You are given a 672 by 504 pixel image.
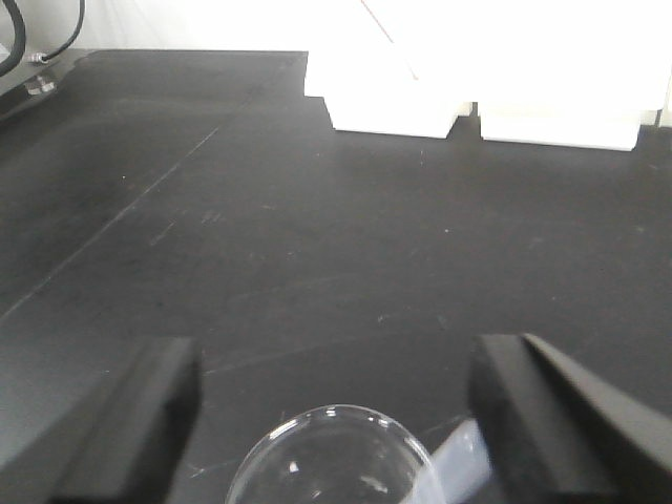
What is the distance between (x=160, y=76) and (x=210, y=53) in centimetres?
9.1

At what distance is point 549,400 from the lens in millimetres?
89

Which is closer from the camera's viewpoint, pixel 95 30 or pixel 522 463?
pixel 522 463

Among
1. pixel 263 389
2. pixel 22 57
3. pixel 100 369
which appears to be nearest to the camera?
pixel 263 389

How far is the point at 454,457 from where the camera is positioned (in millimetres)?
238

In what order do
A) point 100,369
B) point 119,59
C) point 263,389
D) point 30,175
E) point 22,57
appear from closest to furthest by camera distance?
point 263,389 < point 100,369 < point 30,175 < point 22,57 < point 119,59

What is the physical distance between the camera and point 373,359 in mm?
316

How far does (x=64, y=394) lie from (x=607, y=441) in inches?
13.70

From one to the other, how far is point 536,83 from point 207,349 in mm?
323

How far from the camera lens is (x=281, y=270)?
395mm

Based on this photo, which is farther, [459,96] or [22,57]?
[22,57]

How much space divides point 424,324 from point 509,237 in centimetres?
10.1

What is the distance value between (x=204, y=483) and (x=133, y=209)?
1.010 ft

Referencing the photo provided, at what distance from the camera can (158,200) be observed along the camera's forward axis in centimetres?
51.0

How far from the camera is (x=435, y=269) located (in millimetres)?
365

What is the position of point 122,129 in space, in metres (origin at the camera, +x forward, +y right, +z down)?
(0.660, -0.270, -0.134)

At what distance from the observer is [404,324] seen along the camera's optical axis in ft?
1.09

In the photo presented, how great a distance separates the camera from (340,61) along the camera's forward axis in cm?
52.6

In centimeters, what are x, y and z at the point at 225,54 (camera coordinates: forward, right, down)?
(80.9, -17.1, -28.3)

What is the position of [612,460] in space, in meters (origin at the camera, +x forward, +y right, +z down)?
(0.073, 0.039, 0.031)

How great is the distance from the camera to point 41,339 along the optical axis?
38.5 centimetres

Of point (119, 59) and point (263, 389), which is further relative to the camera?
point (119, 59)

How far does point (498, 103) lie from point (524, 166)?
0.06 metres
